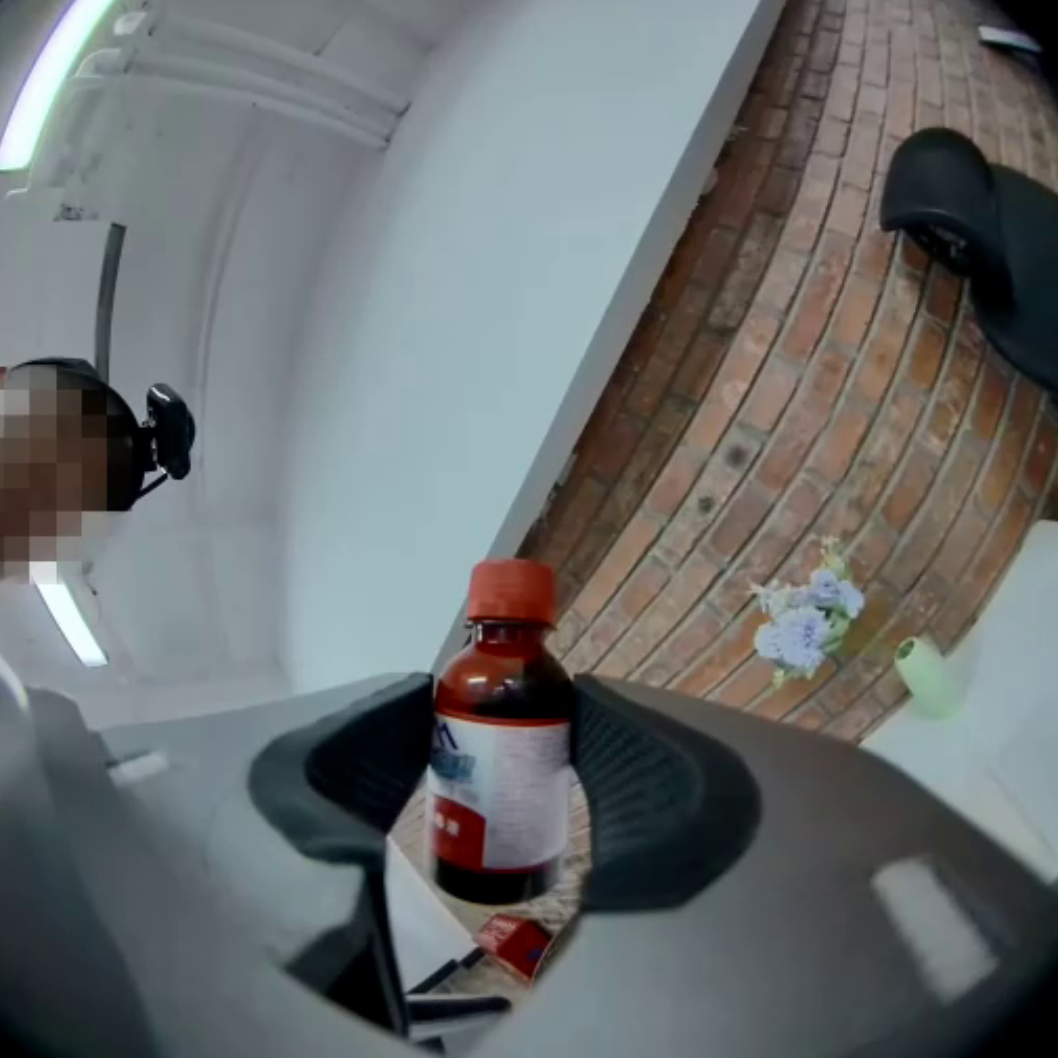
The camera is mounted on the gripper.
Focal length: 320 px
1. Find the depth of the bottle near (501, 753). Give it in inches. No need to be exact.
roughly 3 in
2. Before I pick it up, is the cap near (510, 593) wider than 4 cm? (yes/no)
no
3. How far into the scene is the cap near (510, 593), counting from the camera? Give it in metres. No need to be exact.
roughly 0.09 m
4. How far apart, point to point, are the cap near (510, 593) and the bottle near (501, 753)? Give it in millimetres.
roughly 46 mm
